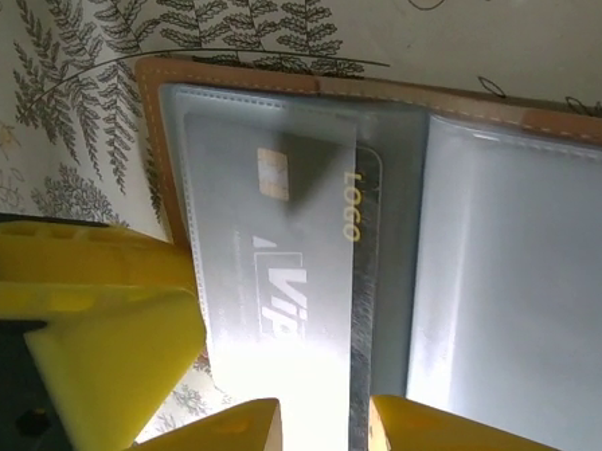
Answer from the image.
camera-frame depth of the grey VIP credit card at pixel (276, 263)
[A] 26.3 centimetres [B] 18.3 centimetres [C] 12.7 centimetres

C

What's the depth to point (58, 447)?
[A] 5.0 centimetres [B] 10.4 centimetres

B

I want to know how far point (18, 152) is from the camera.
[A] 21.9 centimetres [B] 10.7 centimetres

A

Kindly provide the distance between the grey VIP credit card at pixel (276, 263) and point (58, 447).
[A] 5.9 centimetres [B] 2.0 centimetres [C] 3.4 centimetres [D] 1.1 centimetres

A

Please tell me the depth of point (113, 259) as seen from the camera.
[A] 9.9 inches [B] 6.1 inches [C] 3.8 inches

B

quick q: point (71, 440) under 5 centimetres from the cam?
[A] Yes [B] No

B

